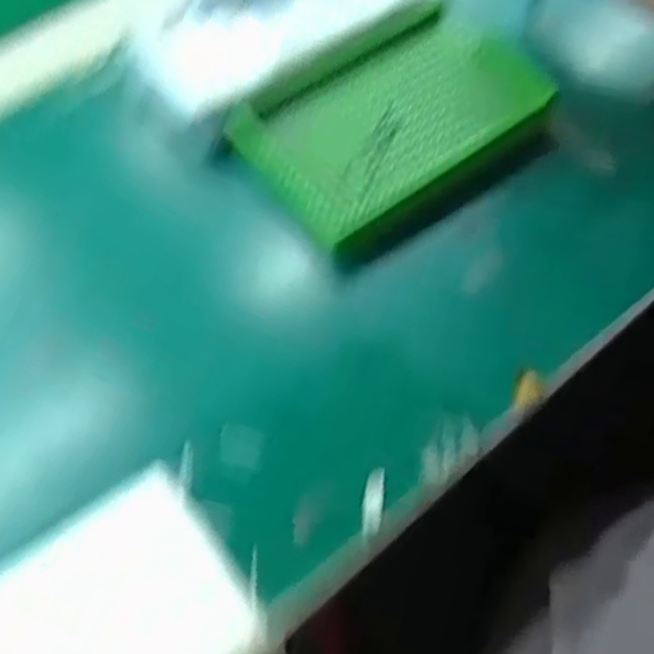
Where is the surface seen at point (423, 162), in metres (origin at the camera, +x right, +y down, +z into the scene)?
(0.048, -0.082, 0.385)

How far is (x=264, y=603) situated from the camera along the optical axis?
1.036ft

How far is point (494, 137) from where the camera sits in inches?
15.02

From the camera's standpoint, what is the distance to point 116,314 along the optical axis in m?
0.850

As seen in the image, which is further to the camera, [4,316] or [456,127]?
[4,316]

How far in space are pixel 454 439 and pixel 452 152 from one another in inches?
5.61

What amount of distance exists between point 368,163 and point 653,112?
0.154 meters

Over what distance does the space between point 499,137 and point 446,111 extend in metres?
0.032

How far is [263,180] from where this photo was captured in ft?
1.285

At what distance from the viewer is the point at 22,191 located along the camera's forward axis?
2.563 ft

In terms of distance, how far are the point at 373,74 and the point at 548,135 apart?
0.315 ft

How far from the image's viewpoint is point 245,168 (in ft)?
1.289

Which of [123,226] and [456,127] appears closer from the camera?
[456,127]

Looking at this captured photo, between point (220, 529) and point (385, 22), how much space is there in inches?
10.28

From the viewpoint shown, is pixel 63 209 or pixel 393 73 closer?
pixel 393 73

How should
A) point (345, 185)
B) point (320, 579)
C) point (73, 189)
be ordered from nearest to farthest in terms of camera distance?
1. point (320, 579)
2. point (345, 185)
3. point (73, 189)

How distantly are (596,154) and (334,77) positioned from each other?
142 millimetres

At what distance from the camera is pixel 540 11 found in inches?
17.16

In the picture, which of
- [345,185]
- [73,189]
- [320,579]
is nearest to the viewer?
[320,579]

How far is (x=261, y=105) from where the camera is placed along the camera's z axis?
15.46 inches

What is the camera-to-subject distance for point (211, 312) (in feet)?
2.727

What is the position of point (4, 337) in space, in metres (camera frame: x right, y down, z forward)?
(-0.340, 0.010, 0.855)

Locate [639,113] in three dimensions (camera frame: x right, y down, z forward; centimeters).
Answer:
(16.5, -11.2, 40.1)
